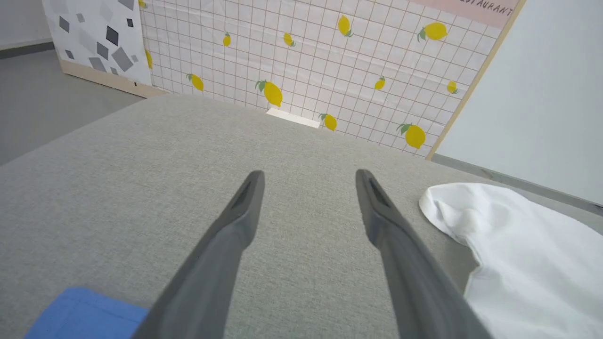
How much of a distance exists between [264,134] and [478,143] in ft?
3.668

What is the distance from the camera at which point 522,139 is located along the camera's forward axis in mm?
1002

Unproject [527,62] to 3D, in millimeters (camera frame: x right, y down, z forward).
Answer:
(875, -377, 846)

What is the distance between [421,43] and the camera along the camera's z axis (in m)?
0.742

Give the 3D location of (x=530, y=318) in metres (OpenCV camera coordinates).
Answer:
(0.203, 0.140, 0.188)

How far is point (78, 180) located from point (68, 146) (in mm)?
80

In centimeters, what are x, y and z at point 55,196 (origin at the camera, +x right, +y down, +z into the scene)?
(-24.9, 3.6, 22.3)

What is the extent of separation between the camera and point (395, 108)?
87.4 cm

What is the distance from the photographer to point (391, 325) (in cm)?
18.2

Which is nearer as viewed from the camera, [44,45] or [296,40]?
[296,40]

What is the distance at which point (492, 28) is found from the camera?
67.7cm

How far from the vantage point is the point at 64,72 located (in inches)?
45.27

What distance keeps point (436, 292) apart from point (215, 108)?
1.455ft

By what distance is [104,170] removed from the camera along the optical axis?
0.863ft

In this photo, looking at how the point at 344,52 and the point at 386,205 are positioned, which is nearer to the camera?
the point at 386,205

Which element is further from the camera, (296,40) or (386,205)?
(296,40)

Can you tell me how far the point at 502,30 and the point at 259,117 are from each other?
79.8cm

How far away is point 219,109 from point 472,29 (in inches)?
31.16

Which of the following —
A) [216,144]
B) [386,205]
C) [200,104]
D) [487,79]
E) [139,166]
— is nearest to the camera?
[386,205]

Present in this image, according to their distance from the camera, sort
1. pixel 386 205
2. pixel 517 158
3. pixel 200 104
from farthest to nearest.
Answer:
pixel 517 158 > pixel 200 104 > pixel 386 205

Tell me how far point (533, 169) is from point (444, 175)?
3.636 ft

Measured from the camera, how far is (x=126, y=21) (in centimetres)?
91.3

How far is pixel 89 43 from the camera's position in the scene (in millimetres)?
1009
